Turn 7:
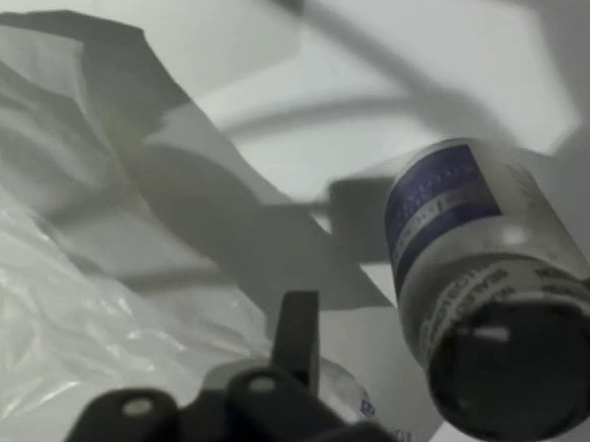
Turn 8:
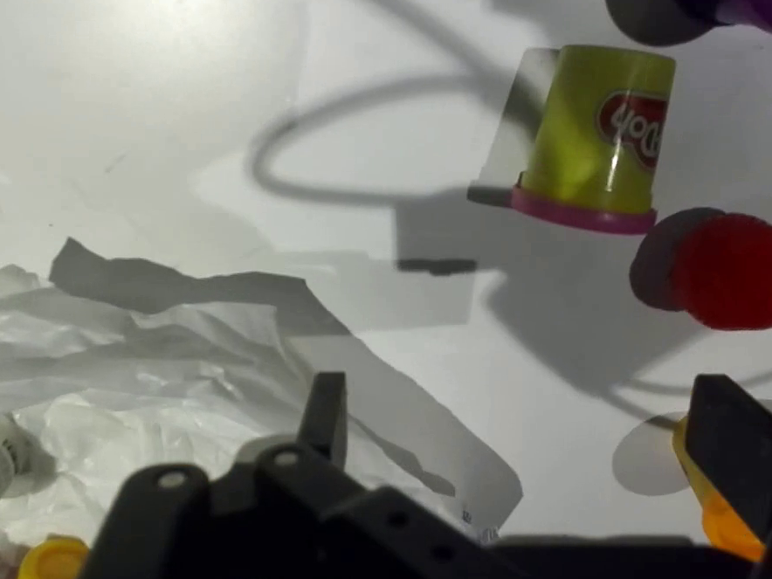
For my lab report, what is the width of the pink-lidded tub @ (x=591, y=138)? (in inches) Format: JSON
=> {"answer_in": 1.6}
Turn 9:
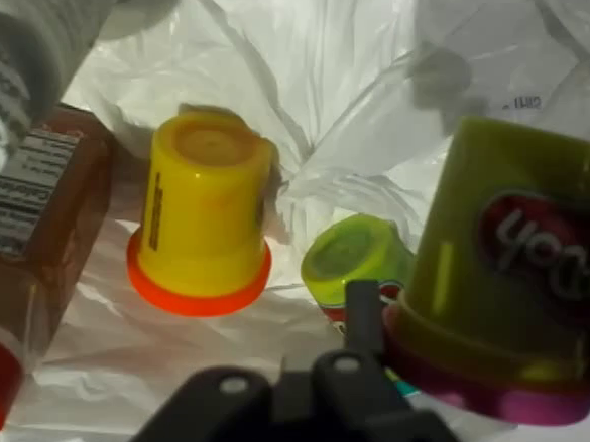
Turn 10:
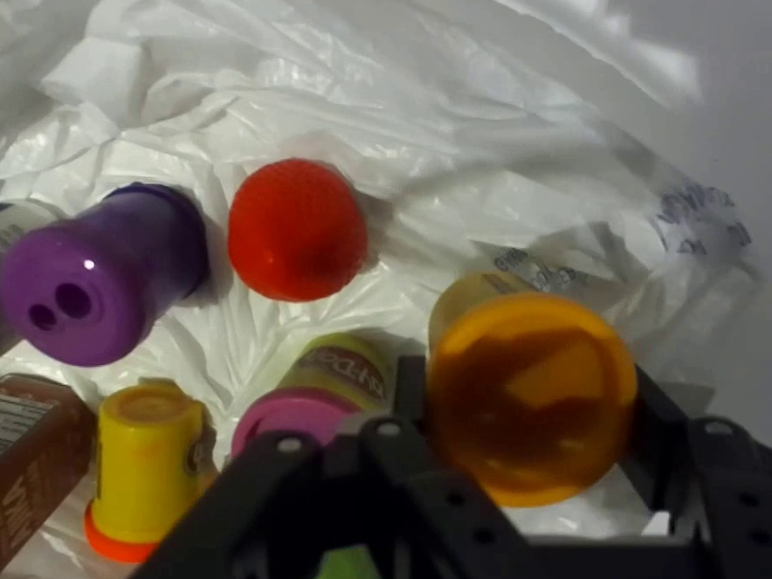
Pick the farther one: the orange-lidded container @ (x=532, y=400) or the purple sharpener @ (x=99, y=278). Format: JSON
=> {"answer": "purple sharpener"}
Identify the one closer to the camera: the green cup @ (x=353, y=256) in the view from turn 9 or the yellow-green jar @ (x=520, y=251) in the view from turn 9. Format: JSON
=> {"answer": "yellow-green jar"}
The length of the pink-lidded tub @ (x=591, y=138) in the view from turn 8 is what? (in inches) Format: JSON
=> {"answer_in": 2.2}
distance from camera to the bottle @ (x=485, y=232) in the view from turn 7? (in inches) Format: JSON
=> {"answer_in": 6.6}
